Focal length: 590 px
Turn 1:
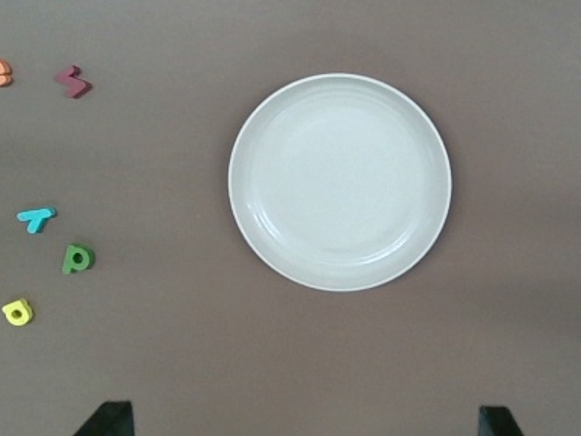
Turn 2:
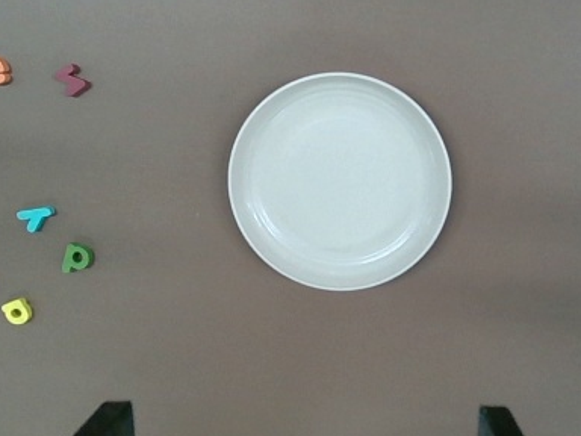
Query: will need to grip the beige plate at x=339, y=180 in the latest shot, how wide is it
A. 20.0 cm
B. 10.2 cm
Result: A
